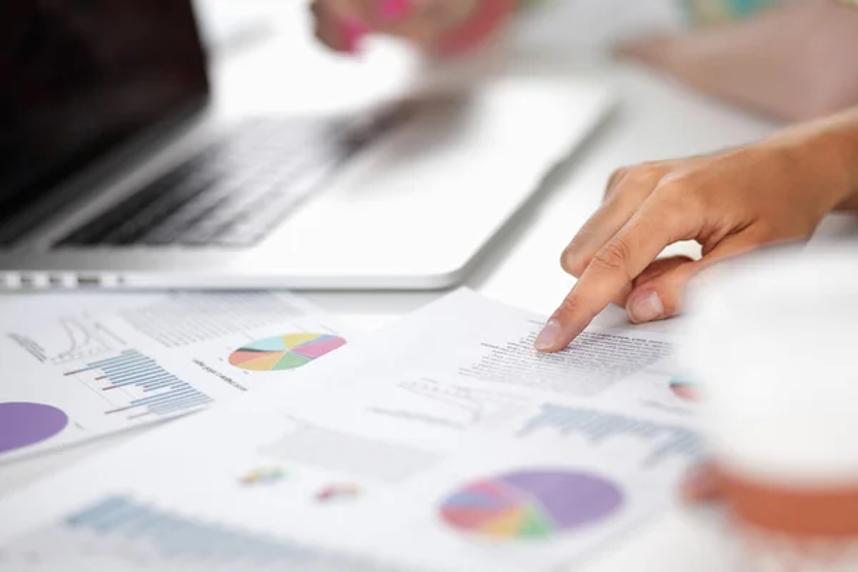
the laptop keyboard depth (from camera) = 95.7 cm
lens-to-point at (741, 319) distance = 54.2 cm
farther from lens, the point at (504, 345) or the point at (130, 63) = the point at (130, 63)
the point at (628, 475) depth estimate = 62.1 cm
